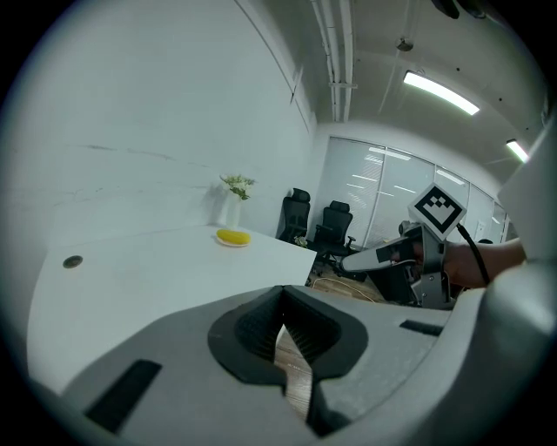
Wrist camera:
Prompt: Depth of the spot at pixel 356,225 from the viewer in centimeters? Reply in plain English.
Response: The distance between the camera and the spot at pixel 356,225 comes out to 234 centimetres.

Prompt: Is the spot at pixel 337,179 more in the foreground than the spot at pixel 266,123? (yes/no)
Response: No.

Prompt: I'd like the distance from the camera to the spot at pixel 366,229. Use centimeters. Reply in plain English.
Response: In camera coordinates, the spot at pixel 366,229 has a depth of 226 centimetres.

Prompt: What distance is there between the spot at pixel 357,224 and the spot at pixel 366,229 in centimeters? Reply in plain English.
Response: The distance from the spot at pixel 357,224 to the spot at pixel 366,229 is 21 centimetres.

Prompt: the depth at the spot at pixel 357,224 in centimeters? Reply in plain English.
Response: The camera is separated from the spot at pixel 357,224 by 233 centimetres.

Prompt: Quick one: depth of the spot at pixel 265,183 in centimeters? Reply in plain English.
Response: In this image, the depth of the spot at pixel 265,183 is roughly 123 centimetres.

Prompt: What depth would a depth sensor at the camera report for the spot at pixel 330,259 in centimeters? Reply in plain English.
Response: Along the camera's viewing axis, the spot at pixel 330,259 is 230 centimetres out.

